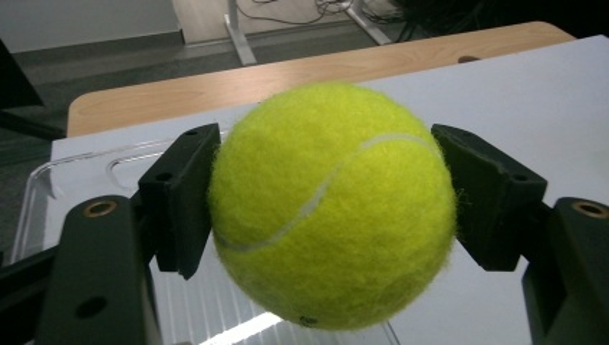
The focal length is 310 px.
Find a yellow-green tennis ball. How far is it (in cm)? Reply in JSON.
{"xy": [332, 193], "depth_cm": 6.9}
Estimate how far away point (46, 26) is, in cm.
144.0
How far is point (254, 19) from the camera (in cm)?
187.7
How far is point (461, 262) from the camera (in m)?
0.244
